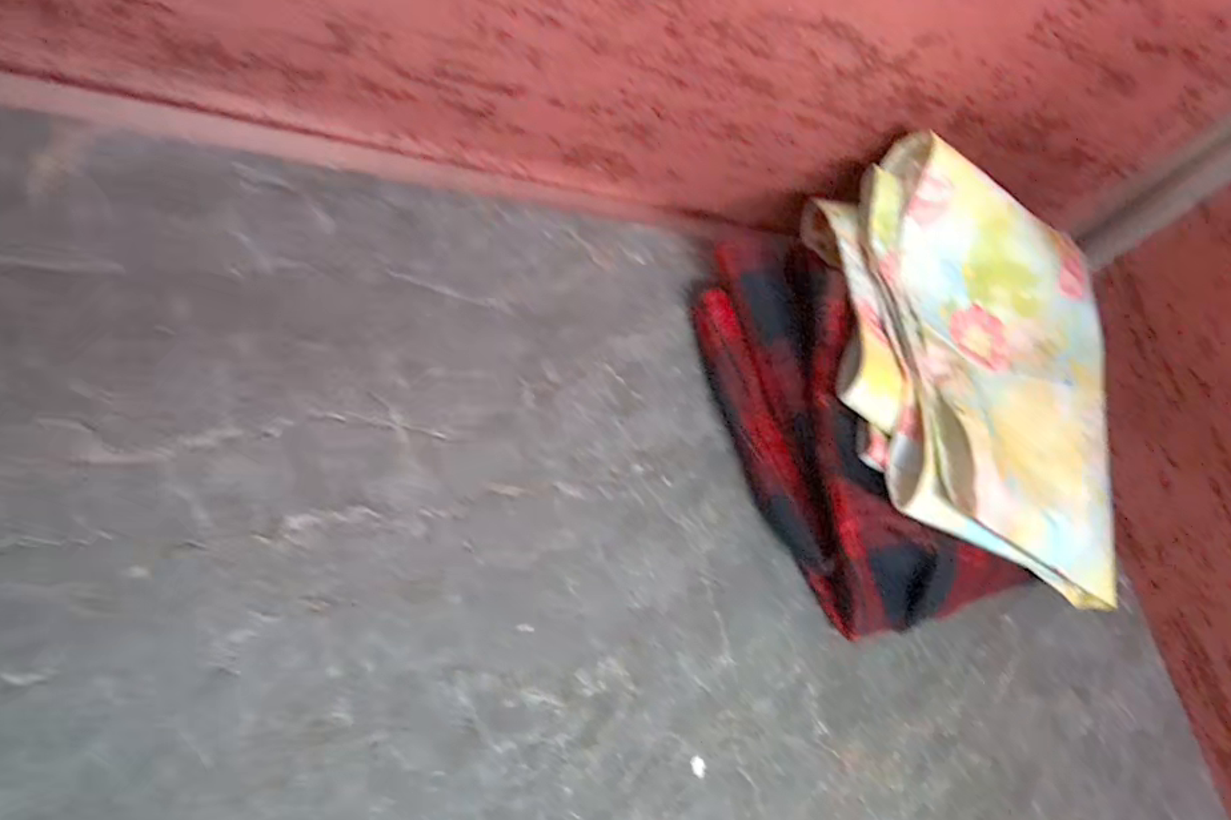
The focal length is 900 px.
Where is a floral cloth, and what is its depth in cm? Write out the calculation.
Pixel: (973, 366)
Endpoints: (918, 133), (1014, 560)
Span in the image = sqrt((1014 - 918)^2 + (560 - 133)^2) = 438 px
Real span: about 24.2 cm
Depth = focal length * real span / span in the image = 900 * 24.2 / 438 = 49.7 cm
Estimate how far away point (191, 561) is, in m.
0.313
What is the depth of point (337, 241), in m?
0.401
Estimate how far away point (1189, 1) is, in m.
0.533
